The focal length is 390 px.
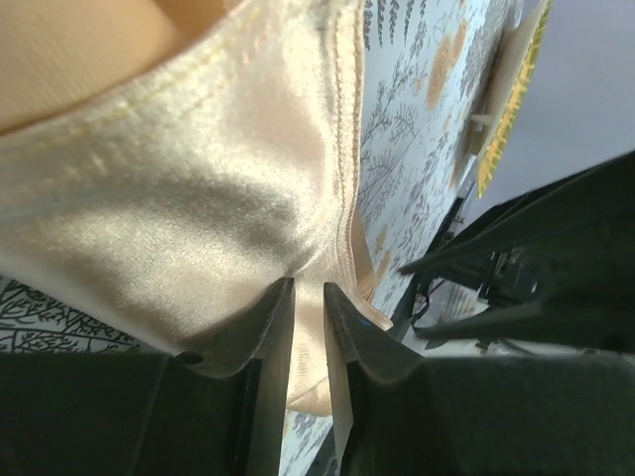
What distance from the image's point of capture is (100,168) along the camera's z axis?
70 millimetres

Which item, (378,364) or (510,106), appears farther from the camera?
(510,106)

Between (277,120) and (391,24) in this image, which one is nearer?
(277,120)

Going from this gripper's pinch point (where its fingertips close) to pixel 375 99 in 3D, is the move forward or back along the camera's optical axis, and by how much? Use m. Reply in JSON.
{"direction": "forward", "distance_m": 0.032}

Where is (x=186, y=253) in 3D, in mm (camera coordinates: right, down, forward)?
(-31, 3, 98)

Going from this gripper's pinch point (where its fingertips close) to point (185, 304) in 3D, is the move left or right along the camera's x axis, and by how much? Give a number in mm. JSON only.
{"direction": "left", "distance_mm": 31}

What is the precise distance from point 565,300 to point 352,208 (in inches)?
4.17

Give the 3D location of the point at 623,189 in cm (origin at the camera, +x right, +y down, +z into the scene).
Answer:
(12.0, -2.0, 14.7)

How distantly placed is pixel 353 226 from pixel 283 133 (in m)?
0.093

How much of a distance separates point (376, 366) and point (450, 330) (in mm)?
129

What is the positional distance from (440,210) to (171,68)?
0.416m

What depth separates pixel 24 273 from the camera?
6.7 cm

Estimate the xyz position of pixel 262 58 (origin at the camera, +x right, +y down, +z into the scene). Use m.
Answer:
(-0.013, -0.050, 0.105)

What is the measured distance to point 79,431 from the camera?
30 millimetres

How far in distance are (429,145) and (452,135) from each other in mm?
86

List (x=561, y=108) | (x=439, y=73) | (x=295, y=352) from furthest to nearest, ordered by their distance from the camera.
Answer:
(x=561, y=108)
(x=439, y=73)
(x=295, y=352)

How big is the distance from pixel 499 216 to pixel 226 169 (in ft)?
0.550

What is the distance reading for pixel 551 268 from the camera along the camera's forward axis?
0.200m

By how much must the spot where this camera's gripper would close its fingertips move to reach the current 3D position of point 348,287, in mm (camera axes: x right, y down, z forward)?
(22, 6, 59)

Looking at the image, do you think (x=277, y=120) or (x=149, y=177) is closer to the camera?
(x=149, y=177)

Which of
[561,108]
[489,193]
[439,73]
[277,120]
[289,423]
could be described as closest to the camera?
[277,120]

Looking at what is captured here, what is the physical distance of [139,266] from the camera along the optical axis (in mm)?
85

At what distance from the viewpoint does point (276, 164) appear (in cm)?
12.3

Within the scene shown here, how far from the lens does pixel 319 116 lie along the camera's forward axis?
0.142m

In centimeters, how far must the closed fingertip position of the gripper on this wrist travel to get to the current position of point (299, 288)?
1.2

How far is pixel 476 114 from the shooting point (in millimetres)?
419

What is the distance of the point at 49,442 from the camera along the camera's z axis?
2.9cm
